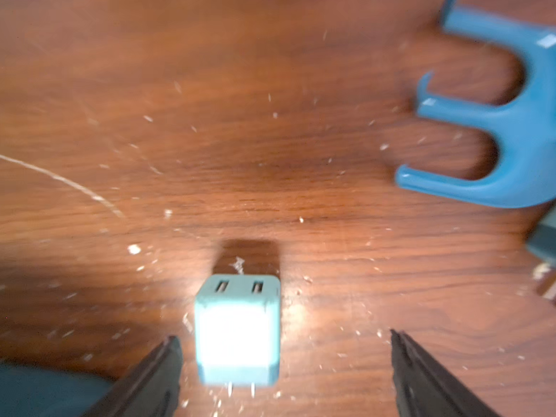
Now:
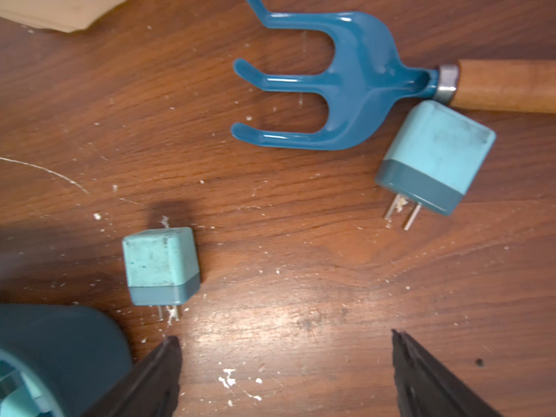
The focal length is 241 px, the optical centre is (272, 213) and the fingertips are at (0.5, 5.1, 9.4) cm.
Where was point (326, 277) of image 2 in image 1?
[435, 343]
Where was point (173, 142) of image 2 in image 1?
[268, 162]
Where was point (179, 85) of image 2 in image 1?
[292, 84]
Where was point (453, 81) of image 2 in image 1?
out of view
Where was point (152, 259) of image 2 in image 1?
[242, 329]
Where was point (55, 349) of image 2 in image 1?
out of view
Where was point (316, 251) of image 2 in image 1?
[431, 314]
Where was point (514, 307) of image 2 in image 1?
out of view
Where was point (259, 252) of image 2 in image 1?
[360, 311]
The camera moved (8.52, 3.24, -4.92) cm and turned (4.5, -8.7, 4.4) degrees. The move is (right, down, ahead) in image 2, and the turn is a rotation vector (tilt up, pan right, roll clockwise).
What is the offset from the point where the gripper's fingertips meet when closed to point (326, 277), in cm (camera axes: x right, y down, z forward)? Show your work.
In image 1: (435, 343)
Lens distortion: small
Without the rotation = (435, 343) rotated by (-4.5, 8.7, -4.4) degrees = (518, 372)
Shift in x = 518 - 326 = 192 px
Pixels from centre = 518 - 272 = 246 px
Depth = (focal length * move right - pixels from centre * move ahead) / shift = (241 * 8.52 - 246 * (-4.92)) / 192 = (2053.32 - (-1210.32)) / 192 = 3263.64 / 192 = 17.0 cm
Right of the camera: about 3.8 cm
Down from the camera: about 4.2 cm
Offset = (right, down, depth) - fingertips = (3.8, 4.2, 17.0) - (0.5, 5.1, 9.4) = (3.3, -0.9, 7.6) cm
Between the fingers? no
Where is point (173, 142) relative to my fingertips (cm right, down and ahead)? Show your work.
In image 1: (268, 162)
Lens distortion: small
Without the rotation = (268, 162) rotated by (-4.5, 8.7, -4.4) degrees = (301, 180)
Shift in x = 301 - 173 = 128 px
Pixels from centre = 301 - 272 = 29 px
Depth = (focal length * move right - pixels from centre * move ahead) / shift = (241 * 8.52 - 29 * (-4.92)) / 128 = (2053.32 - (-142.68)) / 128 = 2196 / 128 = 17.2 cm
Right of the camera: about -7.1 cm
Down from the camera: about -4.7 cm
Offset = (right, down, depth) - fingertips = (-7.1, -4.7, 17.2) - (0.5, 5.1, 9.4) = (-7.6, -9.8, 7.8) cm
Between the fingers? no
